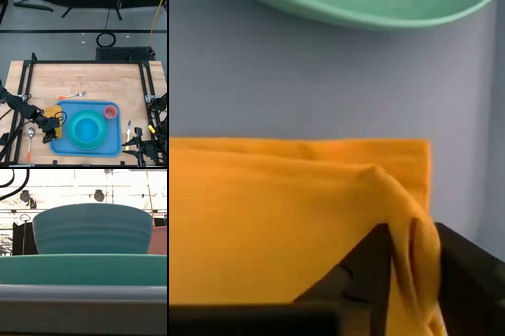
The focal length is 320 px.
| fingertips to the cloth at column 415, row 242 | 0.7 inches |
